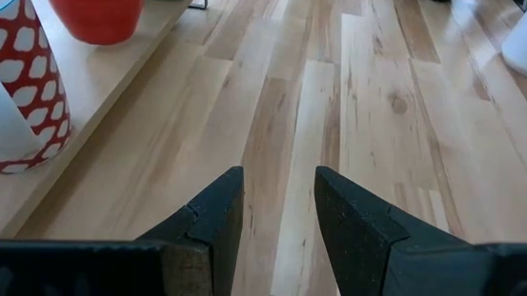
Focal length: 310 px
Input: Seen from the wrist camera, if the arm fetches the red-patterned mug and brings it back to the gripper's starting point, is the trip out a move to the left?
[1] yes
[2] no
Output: 1
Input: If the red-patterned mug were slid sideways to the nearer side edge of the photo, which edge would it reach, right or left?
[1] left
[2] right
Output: 1
